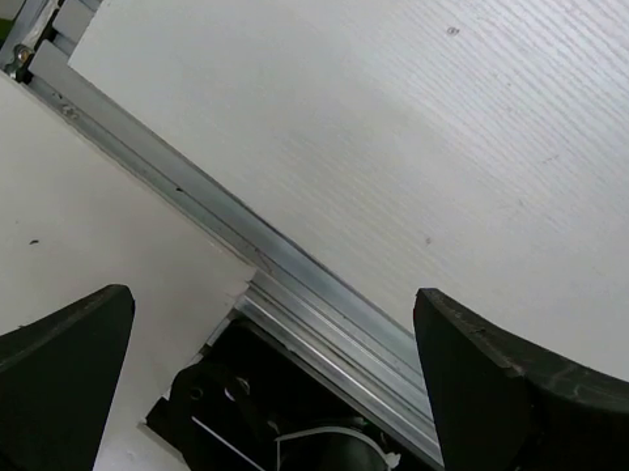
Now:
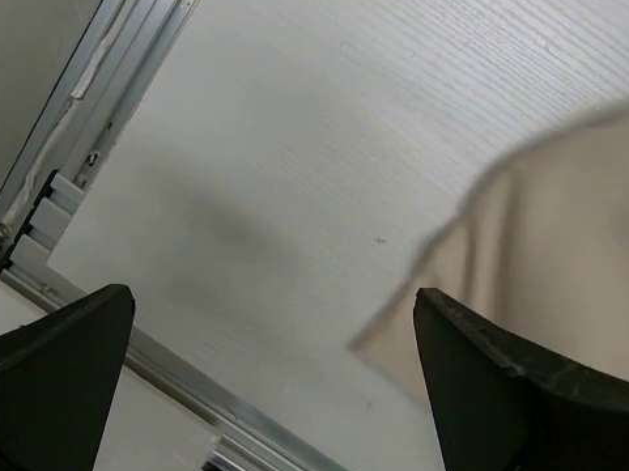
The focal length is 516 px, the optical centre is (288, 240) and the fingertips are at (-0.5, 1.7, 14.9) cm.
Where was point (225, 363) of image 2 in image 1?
[266, 189]
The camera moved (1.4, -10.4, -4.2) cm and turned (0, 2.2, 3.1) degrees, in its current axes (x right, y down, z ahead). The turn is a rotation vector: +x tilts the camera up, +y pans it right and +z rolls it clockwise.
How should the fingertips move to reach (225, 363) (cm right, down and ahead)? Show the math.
Same point in image 1: (266, 189)
Lens distortion: small
Without the rotation = (266, 189) rotated by (0, -2.2, -3.1) degrees = (243, 191)
Disparity in y = 191 - 363 = -172 px
Pixels from centre = 191 - 240 = -49 px
Depth = (focal length * move down - pixels from centre * move ahead) / disparity = (516 * (-10.4) - (-49) * (-4.2)) / (-172) = (-5366.4 - 205.8) / (-172) = -5572.2 / (-172) = 32.4 cm
Right of the camera = (x - centre x) * depth / focal length = (225 - 288) * 32.4 / 516 = -4.0 cm
Down from the camera = (y - centre y) * depth / focal length = (363 - 240) * 32.4 / 516 = 7.7 cm
From the fingertips = (right, down, depth) - fingertips = (-4.0, 7.7, 32.4) - (-0.5, 1.7, 14.9) = (-3.5, 6.0, 17.5) cm
Between the fingers? no
